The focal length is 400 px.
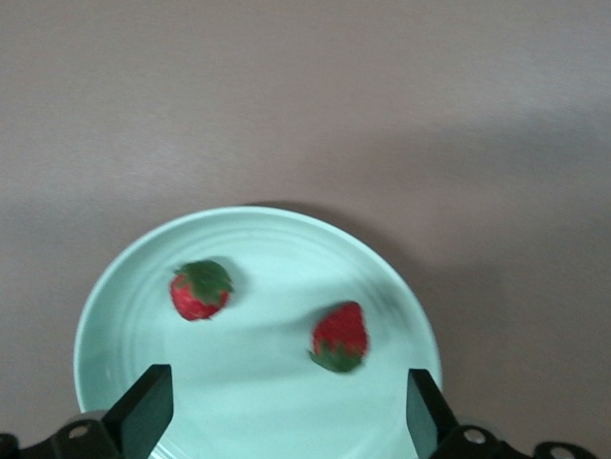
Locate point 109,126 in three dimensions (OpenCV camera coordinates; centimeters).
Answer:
(-10.8, -5.7, 22.3)

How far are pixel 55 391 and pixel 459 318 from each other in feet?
0.838

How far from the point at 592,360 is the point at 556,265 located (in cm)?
6.3

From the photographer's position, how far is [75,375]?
0.219m

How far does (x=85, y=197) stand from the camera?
23.1 centimetres

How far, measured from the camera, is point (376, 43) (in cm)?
20.5

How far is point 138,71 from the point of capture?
0.712ft

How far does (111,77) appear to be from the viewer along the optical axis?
21.9 cm

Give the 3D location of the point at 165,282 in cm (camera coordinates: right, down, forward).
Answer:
(-8.0, 3.0, 22.8)

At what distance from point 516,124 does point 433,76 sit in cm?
5.0

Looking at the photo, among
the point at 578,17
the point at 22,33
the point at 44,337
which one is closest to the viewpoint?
the point at 578,17

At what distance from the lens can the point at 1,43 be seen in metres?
0.220

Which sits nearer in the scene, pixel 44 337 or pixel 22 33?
pixel 22 33

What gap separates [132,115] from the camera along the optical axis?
0.726ft

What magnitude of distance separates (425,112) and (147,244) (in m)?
0.160

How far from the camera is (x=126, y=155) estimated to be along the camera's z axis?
0.225 metres

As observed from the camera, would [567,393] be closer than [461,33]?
No

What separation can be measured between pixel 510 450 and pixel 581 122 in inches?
6.92

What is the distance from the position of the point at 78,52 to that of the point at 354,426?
0.858 feet

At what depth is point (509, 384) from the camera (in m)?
0.230

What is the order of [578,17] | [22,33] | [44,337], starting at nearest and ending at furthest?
1. [578,17]
2. [22,33]
3. [44,337]

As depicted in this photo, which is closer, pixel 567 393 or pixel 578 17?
pixel 578 17

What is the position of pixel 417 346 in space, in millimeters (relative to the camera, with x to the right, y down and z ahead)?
(60, 62, 209)
